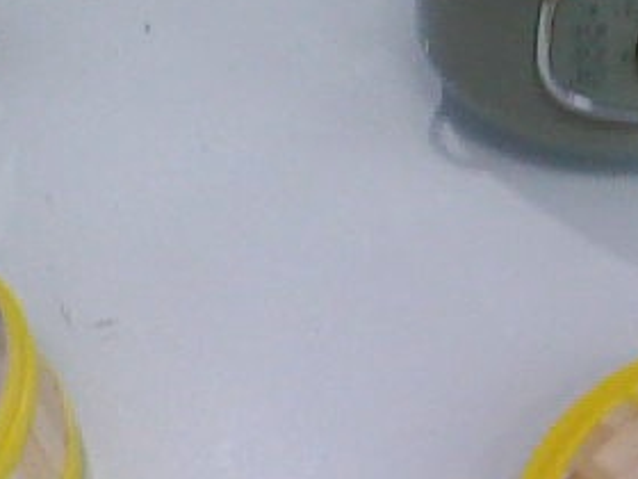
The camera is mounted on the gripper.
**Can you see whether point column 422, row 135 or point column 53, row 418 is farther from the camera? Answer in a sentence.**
Point column 422, row 135 sits farther back.

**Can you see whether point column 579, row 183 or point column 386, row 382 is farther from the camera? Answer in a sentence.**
Point column 579, row 183 sits farther back.

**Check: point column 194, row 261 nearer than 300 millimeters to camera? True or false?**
False

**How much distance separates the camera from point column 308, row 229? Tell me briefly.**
560 millimeters.

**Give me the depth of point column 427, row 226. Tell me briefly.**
Close to 548 millimeters.

